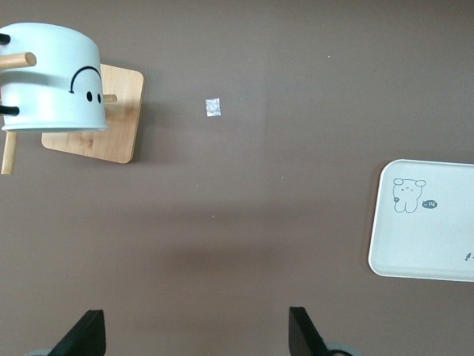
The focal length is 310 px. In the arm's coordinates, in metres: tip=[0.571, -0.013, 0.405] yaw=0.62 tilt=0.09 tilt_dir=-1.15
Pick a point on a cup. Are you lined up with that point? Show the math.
Cup: pixel (50, 77)
Where the gripper would land: (217, 192)
Gap right in the picture ≈ -0.135 m
Gap up in the picture ≈ 0.148 m
Picture right, in the arm's axes = (cos(yaw), sin(yaw)) = (cos(0.62), sin(0.62)) = (0.814, 0.581)
Picture up, in the arm's axes = (-sin(yaw), cos(yaw)) = (-0.581, 0.814)
Move = gap right * picture right + gap up * picture up = -0.135 * (0.814, 0.581) + 0.148 * (-0.581, 0.814) = (-0.196, 0.042) m
Target = tip + move = (0.571, -0.013) + (-0.196, 0.042) = (0.375, 0.029) m
Length of the move = sqrt((-0.196)^2 + 0.042^2) = 0.200 m
Lined up (within 0.02 m)? 0.200 >= 0.02, so no
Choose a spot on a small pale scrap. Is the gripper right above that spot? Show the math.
Small pale scrap: pixel (214, 106)
Where the gripper would land: (217, 192)
Gap right in the picture ≈ -0.003 m
Gap up in the picture ≈ 0.153 m
Picture right, in the arm's axes = (cos(yaw), sin(yaw)) = (cos(0.62), sin(0.62)) = (0.814, 0.581)
Picture up, in the arm's axes = (-sin(yaw), cos(yaw)) = (-0.581, 0.814)
Move = gap right * picture right + gap up * picture up = -0.003 * (0.814, 0.581) + 0.153 * (-0.581, 0.814) = (-0.091, 0.123) m
Target = tip + move = (0.571, -0.013) + (-0.091, 0.123) = (0.480, 0.110) m
Length of the move = sqrt((-0.091)^2 + 0.123^2) = 0.153 m
Lined up (within 0.02 m)? 0.153 >= 0.02, so no
